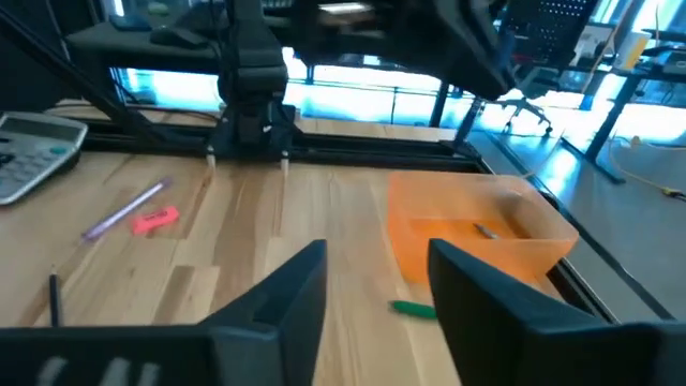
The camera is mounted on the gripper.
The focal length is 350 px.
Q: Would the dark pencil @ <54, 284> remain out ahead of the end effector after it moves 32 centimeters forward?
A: No
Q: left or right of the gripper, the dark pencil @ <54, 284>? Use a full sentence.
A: From the hand's current position, the dark pencil @ <54, 284> is to the left.
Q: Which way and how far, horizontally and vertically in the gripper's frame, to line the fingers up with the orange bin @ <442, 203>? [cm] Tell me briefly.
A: It's 11.0 centimeters right and 11.4 centimeters down.
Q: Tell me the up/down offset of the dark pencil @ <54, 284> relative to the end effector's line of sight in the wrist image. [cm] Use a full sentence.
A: The up/down offset of the dark pencil @ <54, 284> from the tool axis, in the gripper's frame, is 12.5 centimeters down.
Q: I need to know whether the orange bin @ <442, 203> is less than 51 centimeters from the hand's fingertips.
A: Yes
